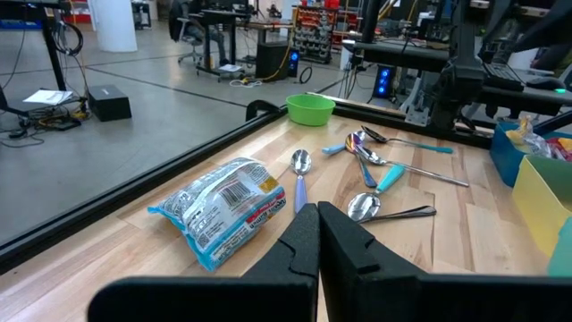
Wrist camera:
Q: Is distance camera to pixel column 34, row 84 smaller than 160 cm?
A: No
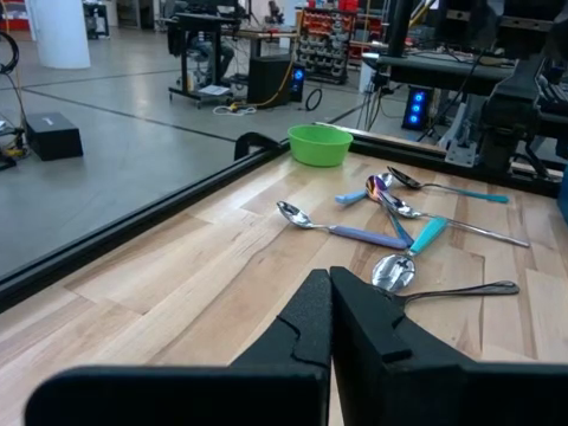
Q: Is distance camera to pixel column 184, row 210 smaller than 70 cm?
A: Yes
